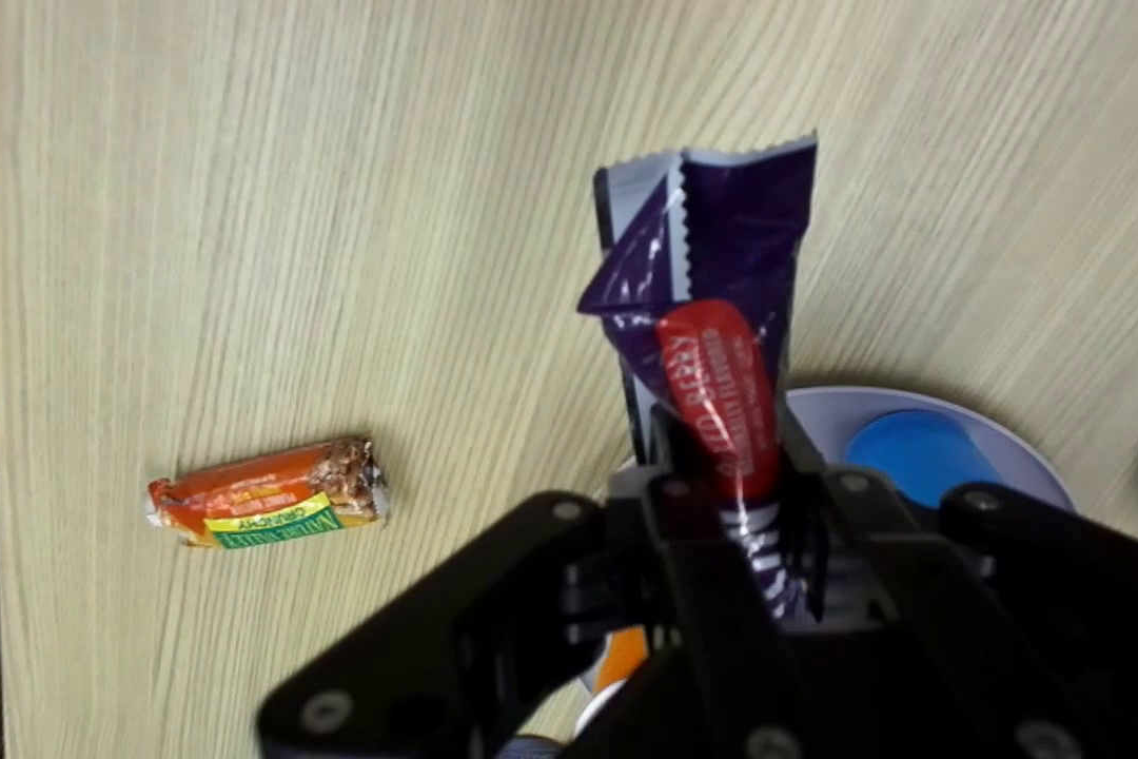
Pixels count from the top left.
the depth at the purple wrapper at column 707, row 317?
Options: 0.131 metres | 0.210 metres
0.131 metres

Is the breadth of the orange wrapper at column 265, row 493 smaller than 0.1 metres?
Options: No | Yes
Yes

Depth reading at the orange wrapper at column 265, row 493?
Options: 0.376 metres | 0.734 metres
0.376 metres

